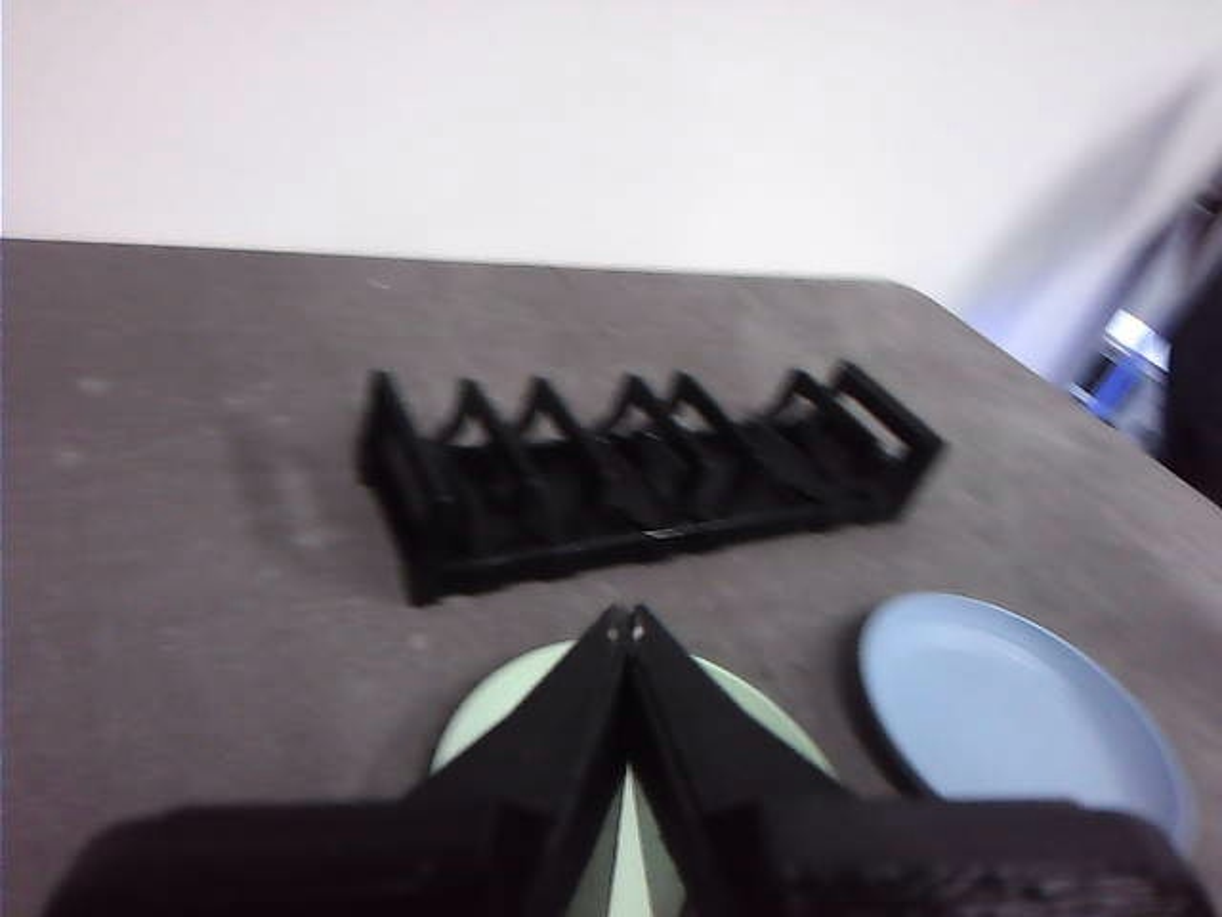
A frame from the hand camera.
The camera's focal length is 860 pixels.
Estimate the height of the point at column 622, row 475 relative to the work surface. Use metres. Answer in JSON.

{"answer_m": 0.021}

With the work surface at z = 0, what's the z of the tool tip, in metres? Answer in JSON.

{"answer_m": 0.264}

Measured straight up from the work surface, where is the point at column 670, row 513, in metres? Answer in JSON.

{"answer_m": 0.030}

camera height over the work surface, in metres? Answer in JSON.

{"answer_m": 0.359}

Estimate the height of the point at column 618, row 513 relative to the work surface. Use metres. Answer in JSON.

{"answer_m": 0.017}

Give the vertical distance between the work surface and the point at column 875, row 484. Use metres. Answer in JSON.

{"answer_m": 0.028}

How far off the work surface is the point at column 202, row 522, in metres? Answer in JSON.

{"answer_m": 0.000}

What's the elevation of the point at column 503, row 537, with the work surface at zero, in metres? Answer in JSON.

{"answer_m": 0.031}

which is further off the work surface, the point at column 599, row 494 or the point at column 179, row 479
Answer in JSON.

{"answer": "point at column 599, row 494"}

